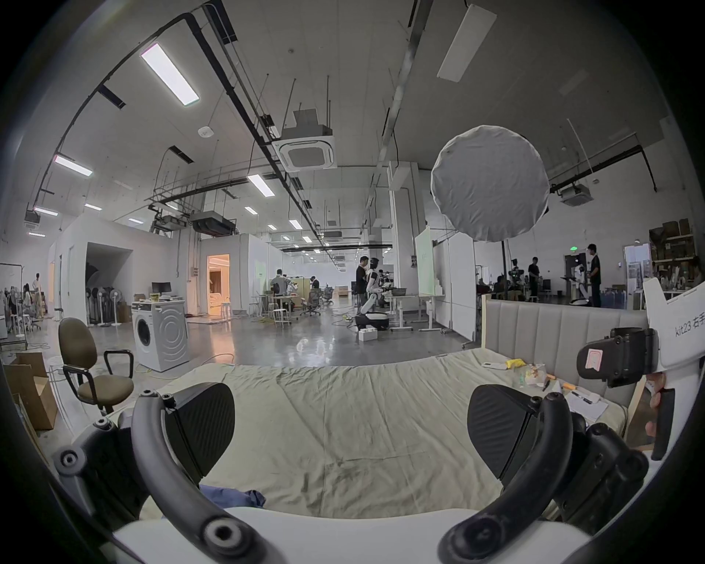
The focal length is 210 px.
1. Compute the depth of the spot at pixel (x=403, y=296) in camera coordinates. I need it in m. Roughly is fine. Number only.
4.4
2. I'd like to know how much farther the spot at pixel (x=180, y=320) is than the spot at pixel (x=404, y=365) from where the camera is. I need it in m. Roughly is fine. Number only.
0.9
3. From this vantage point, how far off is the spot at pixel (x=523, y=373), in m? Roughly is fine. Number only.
0.8
